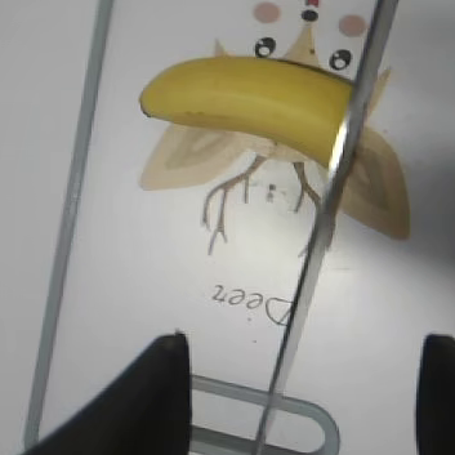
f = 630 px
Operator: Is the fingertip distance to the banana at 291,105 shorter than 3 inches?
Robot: No
